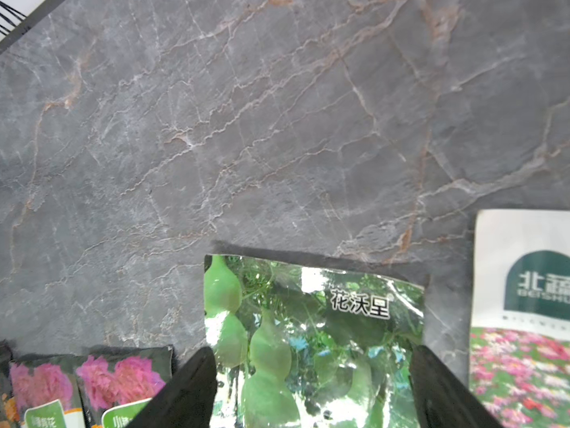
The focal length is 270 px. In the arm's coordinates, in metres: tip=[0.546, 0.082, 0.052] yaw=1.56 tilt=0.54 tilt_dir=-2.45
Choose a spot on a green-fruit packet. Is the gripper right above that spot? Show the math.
Green-fruit packet: at (312, 340)
Where the gripper would land: (343, 314)
Offset right in the image: about -0.016 m
Offset up in the image: about -0.015 m
Image right, in the arm's axes = (cos(yaw), sin(yaw)) = (cos(1.56), sin(1.56)) = (0.011, 1.000)
Image up, in the arm's axes = (-sin(yaw), cos(yaw)) = (-1.000, 0.011)
Move = offset right * image right + offset up * image up = -0.016 * (0.011, 1.000) + (-0.015) * (-1.000, 0.011) = (0.015, -0.016) m
Target = tip + move = (0.546, 0.082) + (0.015, -0.016) = (0.561, 0.066) m
Length of the move = sqrt(0.015^2 + (-0.016)^2) = 0.022 m
Lined up (within 0.02 m)? 0.022 >= 0.02, so no
